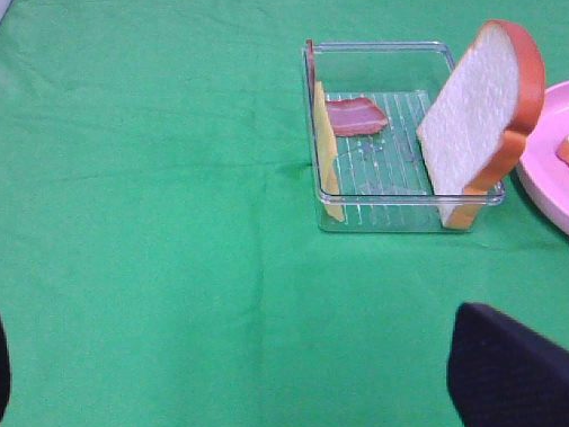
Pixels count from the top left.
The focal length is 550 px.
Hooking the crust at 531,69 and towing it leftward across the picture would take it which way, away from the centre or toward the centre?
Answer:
toward the centre
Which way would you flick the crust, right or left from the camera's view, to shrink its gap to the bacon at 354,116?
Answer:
left
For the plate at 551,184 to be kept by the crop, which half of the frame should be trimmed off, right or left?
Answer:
left
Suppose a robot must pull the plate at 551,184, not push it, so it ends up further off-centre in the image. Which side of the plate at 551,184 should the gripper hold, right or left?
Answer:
right
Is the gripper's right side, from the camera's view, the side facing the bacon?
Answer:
yes
